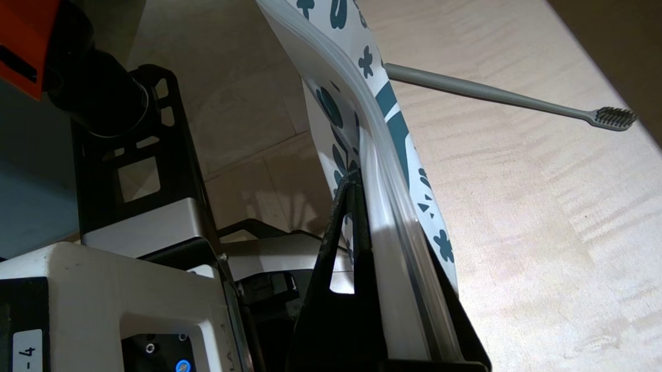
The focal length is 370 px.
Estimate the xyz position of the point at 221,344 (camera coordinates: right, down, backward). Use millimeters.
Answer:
(-107, 156, -362)

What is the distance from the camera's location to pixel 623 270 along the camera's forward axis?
0.22m

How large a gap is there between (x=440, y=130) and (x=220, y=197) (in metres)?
0.98

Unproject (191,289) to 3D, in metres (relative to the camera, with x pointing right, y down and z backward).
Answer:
(-0.130, 0.097, -0.346)

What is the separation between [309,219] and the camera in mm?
1069

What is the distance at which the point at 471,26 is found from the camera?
30.6cm

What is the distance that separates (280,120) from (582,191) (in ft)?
3.43

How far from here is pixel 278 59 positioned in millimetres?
1303

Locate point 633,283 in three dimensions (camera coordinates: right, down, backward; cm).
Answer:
(18.5, 5.9, -22.0)

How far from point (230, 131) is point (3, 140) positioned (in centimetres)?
57.1

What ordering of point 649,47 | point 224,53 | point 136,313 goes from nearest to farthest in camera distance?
point 136,313, point 649,47, point 224,53

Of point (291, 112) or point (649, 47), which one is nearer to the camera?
point (649, 47)

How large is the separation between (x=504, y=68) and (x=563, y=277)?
160mm

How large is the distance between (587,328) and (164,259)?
40.1cm

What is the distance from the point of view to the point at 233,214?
1.13m

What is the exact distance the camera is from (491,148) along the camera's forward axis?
0.27 m

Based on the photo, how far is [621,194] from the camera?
0.24 meters

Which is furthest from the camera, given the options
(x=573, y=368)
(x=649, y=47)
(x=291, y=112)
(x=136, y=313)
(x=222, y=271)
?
(x=291, y=112)

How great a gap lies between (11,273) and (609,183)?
1.165ft

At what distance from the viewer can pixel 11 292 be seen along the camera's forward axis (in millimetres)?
172

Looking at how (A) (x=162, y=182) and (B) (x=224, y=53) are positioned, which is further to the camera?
(B) (x=224, y=53)

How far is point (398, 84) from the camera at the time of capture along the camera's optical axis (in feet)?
0.98
